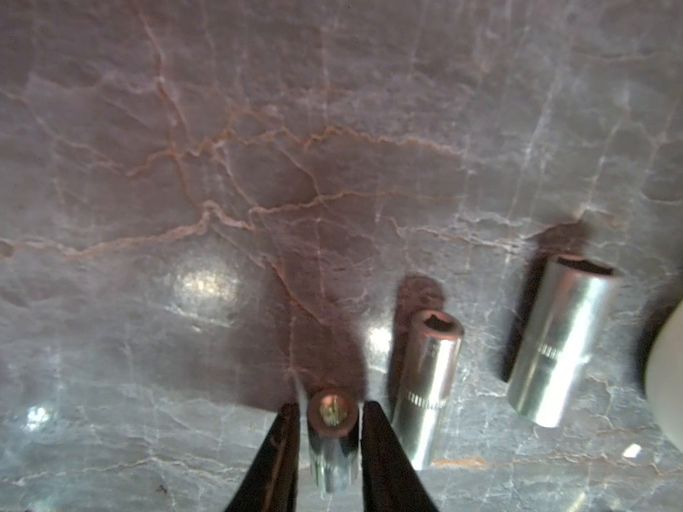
(1) Check the distance from my fingertips to the socket located at <331, 443>. In centimeters, please. Roughly is fine. Leave out the unit.
Solution: 1
